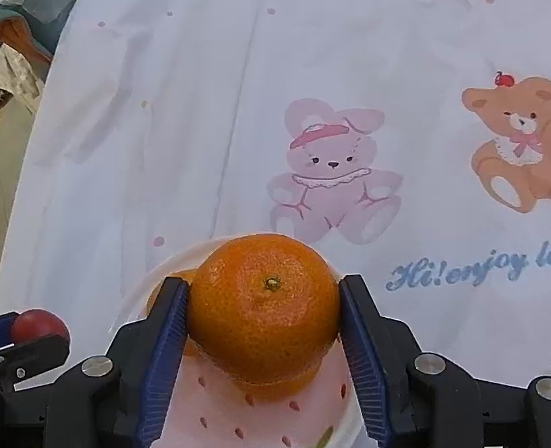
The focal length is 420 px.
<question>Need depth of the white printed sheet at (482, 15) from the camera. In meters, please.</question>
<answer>The picture puts the white printed sheet at (482, 15) at a depth of 0.360 m.</answer>
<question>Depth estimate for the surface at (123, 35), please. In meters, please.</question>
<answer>The distance from the camera to the surface at (123, 35) is 0.472 m.</answer>
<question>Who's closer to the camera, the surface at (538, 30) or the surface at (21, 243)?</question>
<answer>Out of the surface at (538, 30) and the surface at (21, 243), closest to the camera is the surface at (538, 30).</answer>
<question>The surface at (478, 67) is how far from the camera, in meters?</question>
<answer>The camera sees the surface at (478, 67) at a depth of 0.332 m.</answer>
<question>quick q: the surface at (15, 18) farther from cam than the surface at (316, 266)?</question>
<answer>yep</answer>
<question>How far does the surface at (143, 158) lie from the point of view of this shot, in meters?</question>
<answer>Measured from the camera, the surface at (143, 158) is 0.409 m away.</answer>
